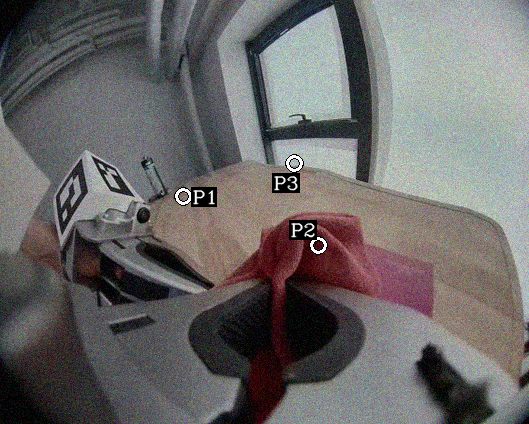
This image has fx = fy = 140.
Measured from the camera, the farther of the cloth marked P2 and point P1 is point P1.
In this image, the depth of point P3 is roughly 1.22 meters.
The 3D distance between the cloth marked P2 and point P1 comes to 0.73 meters.
